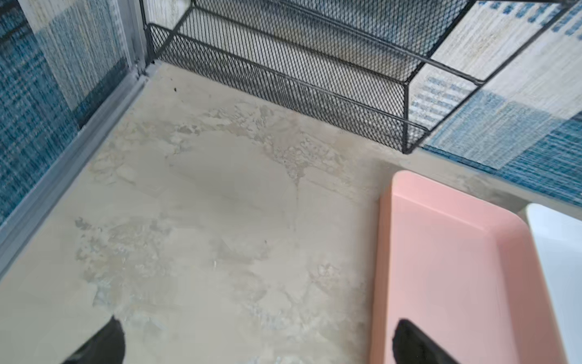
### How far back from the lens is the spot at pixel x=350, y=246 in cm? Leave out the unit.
34.9

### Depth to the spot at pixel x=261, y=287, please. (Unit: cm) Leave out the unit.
29.5

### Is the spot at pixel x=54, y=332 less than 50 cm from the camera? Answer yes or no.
yes

